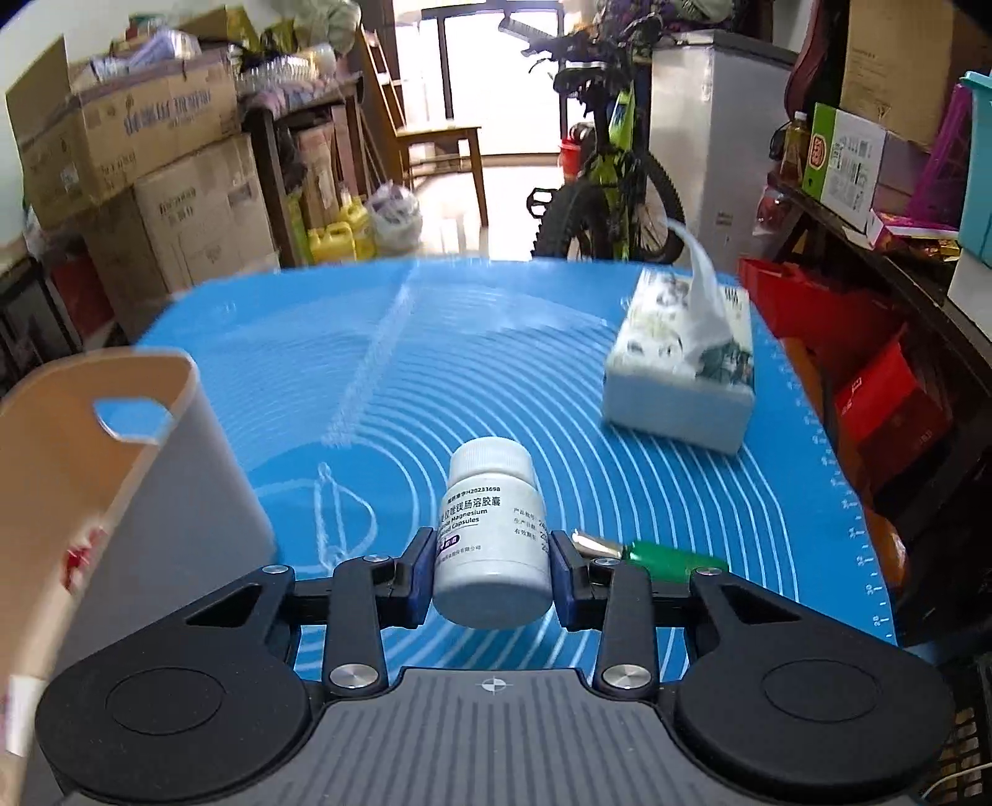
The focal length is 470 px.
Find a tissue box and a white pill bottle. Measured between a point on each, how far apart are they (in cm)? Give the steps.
Tissue box: pixel (682, 379), depth ~ 23.7 cm
White pill bottle: pixel (490, 534), depth ~ 12.0 cm
Offset across the image ~ 11.9 cm
Depth offset = 23.7 - 12.0 = 11.7 cm
Distance = sqrt(offset across the image**2 + depth offset**2) = sqrt(11.9**2 + 11.7**2) = 16.7 cm
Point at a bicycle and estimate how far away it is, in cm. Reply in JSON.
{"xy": [608, 162], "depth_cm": 74.1}
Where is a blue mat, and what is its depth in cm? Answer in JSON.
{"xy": [434, 348], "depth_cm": 35.6}
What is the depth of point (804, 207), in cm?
72.5
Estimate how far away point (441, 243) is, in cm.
164.5
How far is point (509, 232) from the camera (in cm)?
171.0
